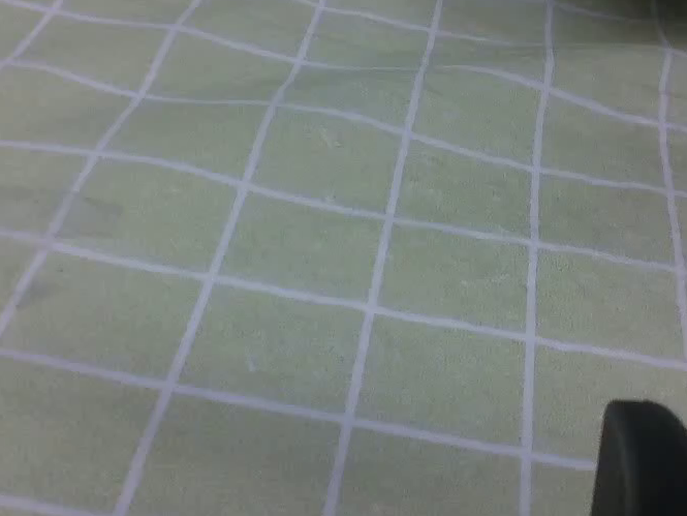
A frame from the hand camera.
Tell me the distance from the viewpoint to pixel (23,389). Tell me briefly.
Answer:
Pixel (23,389) is at a depth of 25.3 cm.
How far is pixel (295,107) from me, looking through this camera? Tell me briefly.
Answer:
Pixel (295,107) sits 35.4 cm from the camera.
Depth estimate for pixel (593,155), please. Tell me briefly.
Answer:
Pixel (593,155) has a depth from the camera of 35.0 cm.
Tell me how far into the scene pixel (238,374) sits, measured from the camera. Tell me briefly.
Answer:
In camera coordinates, pixel (238,374) has a depth of 26.2 cm.
